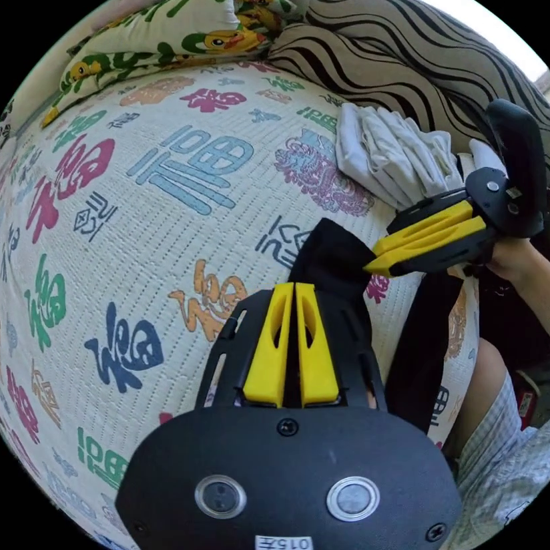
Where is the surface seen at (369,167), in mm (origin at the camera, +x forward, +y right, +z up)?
(268, 159, 188)

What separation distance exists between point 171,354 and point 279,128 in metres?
0.40

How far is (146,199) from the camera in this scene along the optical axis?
0.21 m

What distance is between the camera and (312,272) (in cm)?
20.1

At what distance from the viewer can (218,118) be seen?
284 millimetres

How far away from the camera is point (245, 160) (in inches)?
10.11

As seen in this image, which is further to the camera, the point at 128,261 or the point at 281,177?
the point at 281,177

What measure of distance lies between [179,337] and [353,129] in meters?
0.47

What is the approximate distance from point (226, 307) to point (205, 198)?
0.14 metres

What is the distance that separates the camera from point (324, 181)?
10.77 inches

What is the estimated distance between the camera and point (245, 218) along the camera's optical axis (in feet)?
0.74

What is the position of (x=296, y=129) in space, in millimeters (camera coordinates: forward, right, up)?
(312, 35, 295)

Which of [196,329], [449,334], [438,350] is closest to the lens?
[196,329]

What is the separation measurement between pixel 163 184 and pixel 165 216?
2.23 inches

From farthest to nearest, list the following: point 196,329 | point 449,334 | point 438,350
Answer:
point 449,334 → point 438,350 → point 196,329

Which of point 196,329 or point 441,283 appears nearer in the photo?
point 196,329

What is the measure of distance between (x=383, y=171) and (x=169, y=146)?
35.7cm

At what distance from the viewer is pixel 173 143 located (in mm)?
246

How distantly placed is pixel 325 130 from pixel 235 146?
8.51 inches

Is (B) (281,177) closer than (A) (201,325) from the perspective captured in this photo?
No

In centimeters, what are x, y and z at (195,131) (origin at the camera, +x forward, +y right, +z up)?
(26.2, -14.6, 25.3)

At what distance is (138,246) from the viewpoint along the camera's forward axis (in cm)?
18.9

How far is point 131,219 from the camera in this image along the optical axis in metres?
0.20
